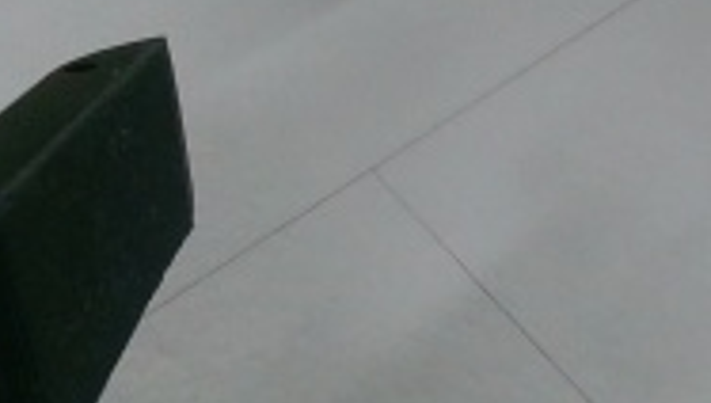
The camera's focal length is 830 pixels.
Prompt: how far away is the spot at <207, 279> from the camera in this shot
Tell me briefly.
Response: The spot at <207, 279> is at a depth of 166 millimeters.

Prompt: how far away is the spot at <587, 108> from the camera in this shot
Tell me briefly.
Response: The spot at <587, 108> is at a depth of 184 millimeters.

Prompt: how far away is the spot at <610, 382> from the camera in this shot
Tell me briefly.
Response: The spot at <610, 382> is at a depth of 151 millimeters.

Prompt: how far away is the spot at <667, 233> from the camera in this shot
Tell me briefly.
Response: The spot at <667, 233> is at a depth of 167 millimeters.

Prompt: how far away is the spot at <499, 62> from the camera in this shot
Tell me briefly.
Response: The spot at <499, 62> is at a depth of 192 millimeters.

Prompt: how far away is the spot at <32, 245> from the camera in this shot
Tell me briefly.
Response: The spot at <32, 245> is at a depth of 77 millimeters.

